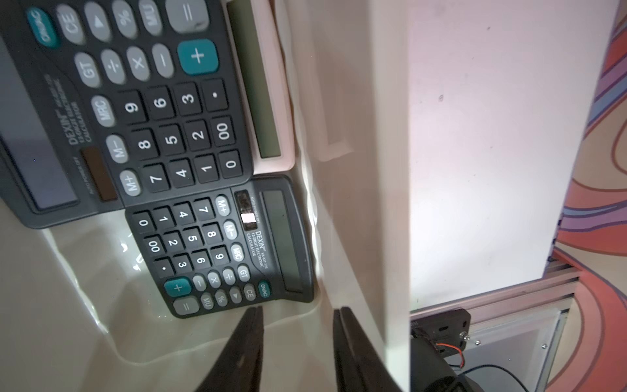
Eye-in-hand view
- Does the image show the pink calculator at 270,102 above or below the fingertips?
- above
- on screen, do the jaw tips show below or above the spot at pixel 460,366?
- above
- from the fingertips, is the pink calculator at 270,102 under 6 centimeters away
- no
